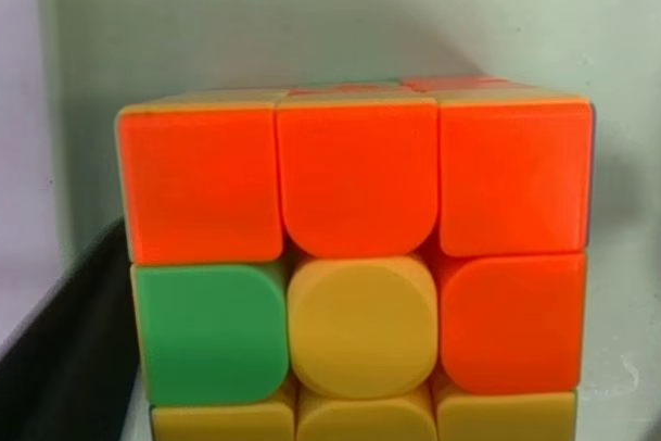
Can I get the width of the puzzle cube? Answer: around 19 millimeters
